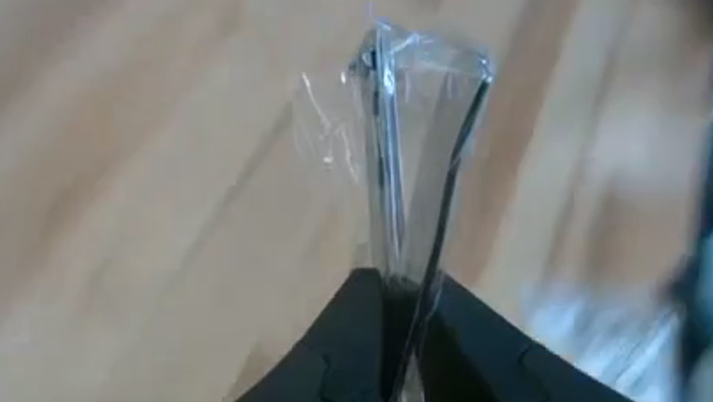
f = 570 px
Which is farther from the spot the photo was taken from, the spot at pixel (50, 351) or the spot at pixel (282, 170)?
the spot at pixel (282, 170)
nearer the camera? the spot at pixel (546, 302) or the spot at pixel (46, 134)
the spot at pixel (46, 134)
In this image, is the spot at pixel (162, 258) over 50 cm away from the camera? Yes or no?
no
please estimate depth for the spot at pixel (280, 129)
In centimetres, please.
roughly 27.4 cm
